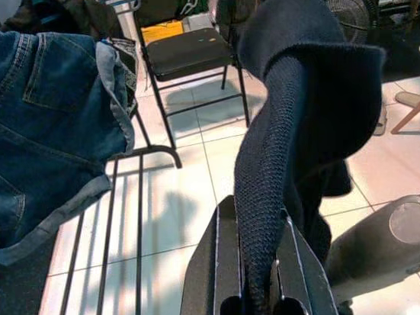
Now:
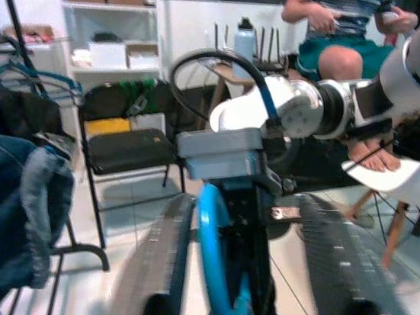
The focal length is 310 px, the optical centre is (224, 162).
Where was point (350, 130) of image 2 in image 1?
moved
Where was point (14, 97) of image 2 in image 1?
[79, 4]
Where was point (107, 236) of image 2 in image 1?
[176, 138]
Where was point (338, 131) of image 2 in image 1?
moved
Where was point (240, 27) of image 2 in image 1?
out of view
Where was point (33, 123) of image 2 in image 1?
[100, 29]
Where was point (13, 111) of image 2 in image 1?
[81, 19]
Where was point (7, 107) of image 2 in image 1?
[75, 16]
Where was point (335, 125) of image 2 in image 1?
moved
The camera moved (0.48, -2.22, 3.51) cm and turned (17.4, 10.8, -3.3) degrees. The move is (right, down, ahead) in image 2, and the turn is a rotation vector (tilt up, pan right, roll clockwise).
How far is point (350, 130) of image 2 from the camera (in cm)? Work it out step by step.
In image 1: it moved, so can't triangulate
Depth by eye ≈ 37.1 cm
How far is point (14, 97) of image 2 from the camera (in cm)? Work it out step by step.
In image 1: (79, 4)
Lens distortion: small
Corrected for the turn = (79, 4) rotated by (-17.4, -10.8, 3.3) degrees = (28, 90)
Shift in x = 28 - 14 = 14 px
Pixels from centre = 28 - 224 = -196 px
Depth = (focal length * move right - pixels from centre * move ahead) / shift = (310 * 0.48 - (-196) * 3.51) / 14 = (148.8 - (-687.96)) / 14 = 836.76 / 14 = 59.8 cm
